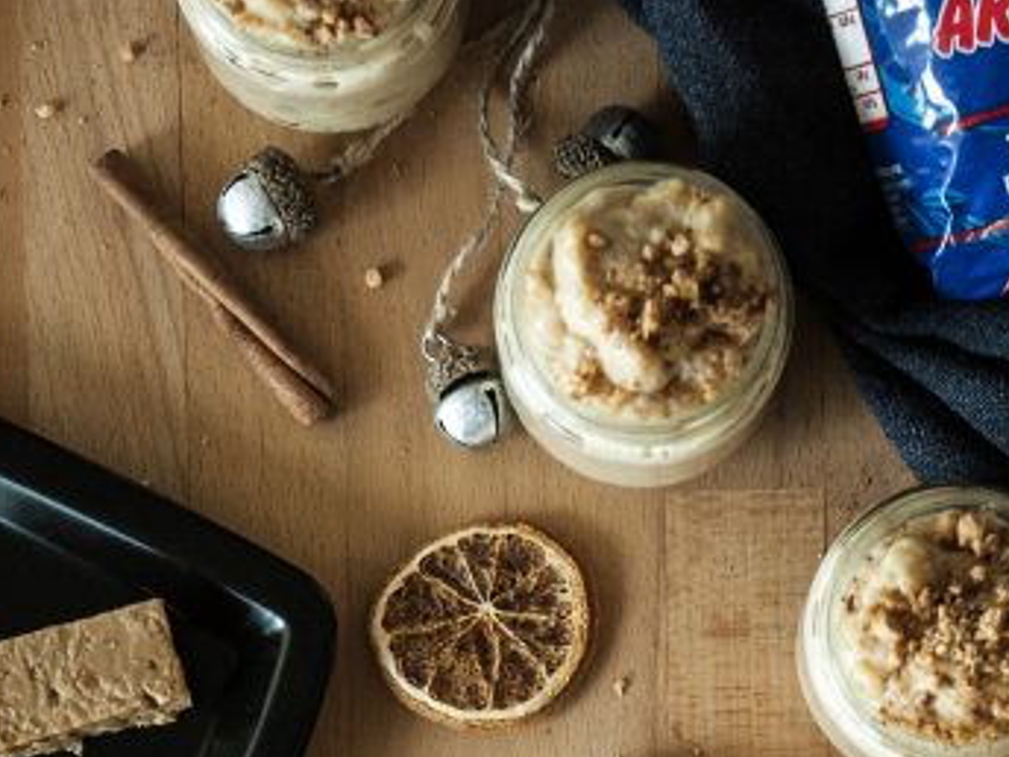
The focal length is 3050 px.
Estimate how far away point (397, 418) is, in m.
0.794
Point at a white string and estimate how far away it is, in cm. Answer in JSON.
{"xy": [517, 107], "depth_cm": 78.9}
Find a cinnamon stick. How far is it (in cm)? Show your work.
Position in the image: (221, 294)
Endpoints: (101, 156), (324, 418)
Size in pixels = sqrt((324 - 101)^2 + (418 - 156)^2) = 344 px
Actual size: about 8.9 cm
Distance = focal length * actual size / size in pixels = 3050 * 8.9 / 344 = 78.9 cm
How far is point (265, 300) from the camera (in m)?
0.795
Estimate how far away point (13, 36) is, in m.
0.798
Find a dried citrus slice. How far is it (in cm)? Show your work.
Position in the image: (482, 626)
Endpoints: (385, 673), (585, 579)
Size in pixels = sqrt((585 - 385)^2 + (673 - 579)^2) = 221 px
Actual size: about 5.6 cm
Distance = focal length * actual size / size in pixels = 3050 * 5.6 / 221 = 77.3 cm
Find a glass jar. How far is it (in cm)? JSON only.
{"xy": [353, 60], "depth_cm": 73.5}
